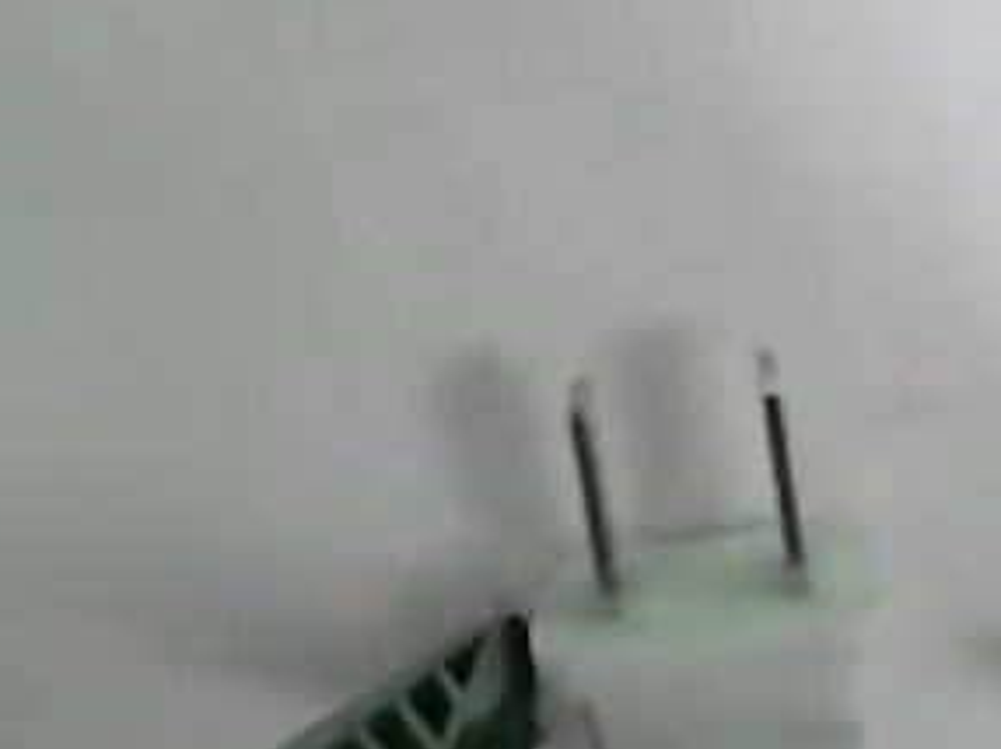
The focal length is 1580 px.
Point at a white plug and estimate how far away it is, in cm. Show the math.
Location: (701, 649)
Opposite edges: (545, 666), (854, 704)
Span in pixels = sqrt((854 - 545)^2 + (704 - 666)^2) = 311 px
True span: about 2.6 cm
Distance = focal length * true span / span in pixels = 1580 * 2.6 / 311 = 13.2 cm
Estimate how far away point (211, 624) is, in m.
0.139
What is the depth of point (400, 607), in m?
0.138
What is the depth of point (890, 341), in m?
0.128
